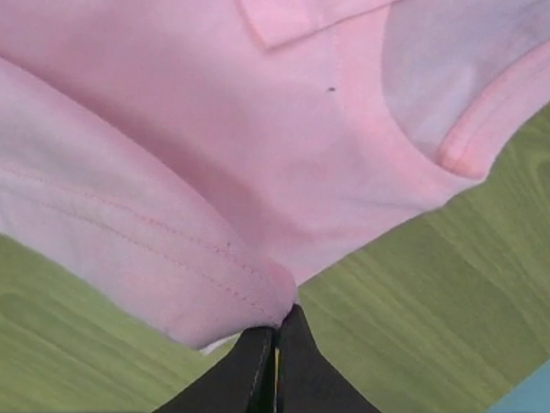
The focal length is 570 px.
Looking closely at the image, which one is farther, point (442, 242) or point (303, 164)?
point (442, 242)

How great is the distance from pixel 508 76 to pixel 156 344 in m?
0.20

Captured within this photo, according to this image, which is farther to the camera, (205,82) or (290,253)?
(290,253)

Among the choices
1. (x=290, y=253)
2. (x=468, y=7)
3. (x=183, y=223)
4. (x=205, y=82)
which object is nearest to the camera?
(x=183, y=223)

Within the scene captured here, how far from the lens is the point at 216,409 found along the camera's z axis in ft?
0.27

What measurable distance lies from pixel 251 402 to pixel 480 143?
18.9 centimetres

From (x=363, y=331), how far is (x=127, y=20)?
183 millimetres

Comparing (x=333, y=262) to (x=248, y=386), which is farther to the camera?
(x=333, y=262)

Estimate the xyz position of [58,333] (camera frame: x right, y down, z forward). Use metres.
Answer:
(-0.100, 0.059, 0.264)

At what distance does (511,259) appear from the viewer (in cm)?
29.0

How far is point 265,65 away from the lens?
23.4 cm

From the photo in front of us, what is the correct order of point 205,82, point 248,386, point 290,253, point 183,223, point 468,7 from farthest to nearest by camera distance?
point 290,253 > point 205,82 > point 468,7 > point 183,223 > point 248,386

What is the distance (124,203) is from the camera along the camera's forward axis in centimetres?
16.8

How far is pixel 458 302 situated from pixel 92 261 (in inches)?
7.58

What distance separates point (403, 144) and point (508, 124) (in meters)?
0.04

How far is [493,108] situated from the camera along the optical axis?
23.1cm

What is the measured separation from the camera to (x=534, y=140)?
0.873ft

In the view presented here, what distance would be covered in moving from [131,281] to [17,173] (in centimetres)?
5.2

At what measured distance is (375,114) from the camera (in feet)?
0.81

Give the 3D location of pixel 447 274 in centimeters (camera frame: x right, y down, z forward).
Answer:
(8.8, 3.5, 28.6)

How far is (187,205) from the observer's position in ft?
0.52

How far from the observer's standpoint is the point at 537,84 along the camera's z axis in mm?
218

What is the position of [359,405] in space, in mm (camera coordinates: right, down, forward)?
(13, 30, 82)
